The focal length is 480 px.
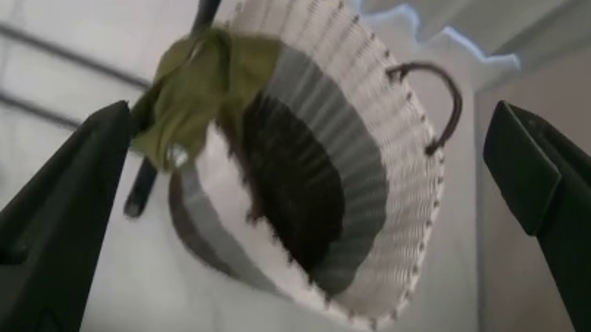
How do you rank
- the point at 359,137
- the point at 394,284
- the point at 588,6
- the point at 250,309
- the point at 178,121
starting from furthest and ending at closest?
1. the point at 588,6
2. the point at 250,309
3. the point at 359,137
4. the point at 394,284
5. the point at 178,121

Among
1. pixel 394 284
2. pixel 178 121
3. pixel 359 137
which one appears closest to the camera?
pixel 178 121

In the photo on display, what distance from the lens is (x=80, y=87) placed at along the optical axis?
3.239 ft

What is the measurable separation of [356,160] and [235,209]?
33.9cm

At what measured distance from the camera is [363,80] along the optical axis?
0.799 meters

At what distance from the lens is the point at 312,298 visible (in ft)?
1.970

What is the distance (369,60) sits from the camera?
2.518 feet

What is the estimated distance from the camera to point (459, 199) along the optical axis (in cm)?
130.2

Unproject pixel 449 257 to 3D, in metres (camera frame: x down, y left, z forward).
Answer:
(0.228, -0.383, 1.230)

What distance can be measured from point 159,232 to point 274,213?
0.785ft

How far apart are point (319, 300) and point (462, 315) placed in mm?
736

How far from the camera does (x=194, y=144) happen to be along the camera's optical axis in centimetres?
59.8

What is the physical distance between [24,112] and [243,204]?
61.2 centimetres

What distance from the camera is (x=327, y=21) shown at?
775 millimetres

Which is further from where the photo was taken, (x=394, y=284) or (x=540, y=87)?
(x=540, y=87)

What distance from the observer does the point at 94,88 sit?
0.998 metres

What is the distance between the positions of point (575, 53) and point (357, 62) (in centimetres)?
75.4

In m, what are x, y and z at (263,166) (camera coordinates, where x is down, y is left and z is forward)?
(0.000, 0.071, 1.039)

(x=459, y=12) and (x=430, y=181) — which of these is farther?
(x=459, y=12)

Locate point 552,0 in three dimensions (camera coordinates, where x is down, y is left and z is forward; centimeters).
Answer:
(-43.6, -67.4, 124.3)

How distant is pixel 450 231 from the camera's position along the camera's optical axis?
1.259 m

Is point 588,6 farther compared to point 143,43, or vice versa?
point 588,6

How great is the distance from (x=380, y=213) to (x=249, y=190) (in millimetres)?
326
